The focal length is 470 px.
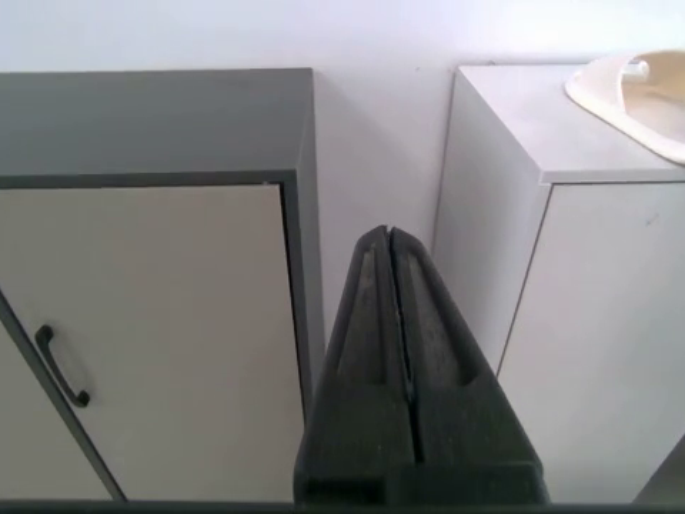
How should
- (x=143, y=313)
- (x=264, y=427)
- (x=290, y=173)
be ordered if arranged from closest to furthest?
(x=290, y=173)
(x=143, y=313)
(x=264, y=427)

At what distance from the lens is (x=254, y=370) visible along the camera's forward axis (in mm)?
417

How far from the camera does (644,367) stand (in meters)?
0.430

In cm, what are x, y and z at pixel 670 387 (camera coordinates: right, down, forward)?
(31.4, 12.5, 45.2)

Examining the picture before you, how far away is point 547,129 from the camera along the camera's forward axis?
0.360 m

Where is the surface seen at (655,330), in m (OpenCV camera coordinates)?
(0.264, 0.062, 0.399)

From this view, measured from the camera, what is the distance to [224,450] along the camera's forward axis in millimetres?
501

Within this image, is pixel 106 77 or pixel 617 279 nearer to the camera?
pixel 617 279

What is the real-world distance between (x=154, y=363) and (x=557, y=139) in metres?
0.370

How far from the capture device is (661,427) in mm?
497

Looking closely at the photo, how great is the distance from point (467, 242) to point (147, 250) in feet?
0.986

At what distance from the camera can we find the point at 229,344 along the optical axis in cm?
39.7

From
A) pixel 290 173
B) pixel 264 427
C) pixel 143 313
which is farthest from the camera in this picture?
pixel 264 427

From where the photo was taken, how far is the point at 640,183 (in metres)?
0.309

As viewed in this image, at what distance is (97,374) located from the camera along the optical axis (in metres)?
0.425

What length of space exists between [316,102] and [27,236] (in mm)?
321

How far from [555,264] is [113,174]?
0.311 m

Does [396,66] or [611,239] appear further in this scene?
[396,66]

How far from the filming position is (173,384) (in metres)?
0.432

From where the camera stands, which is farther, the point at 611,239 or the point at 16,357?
the point at 16,357

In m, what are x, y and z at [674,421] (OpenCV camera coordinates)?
(0.345, 0.171, 0.490)

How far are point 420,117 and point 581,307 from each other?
0.285 meters

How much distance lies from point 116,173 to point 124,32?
0.271 m
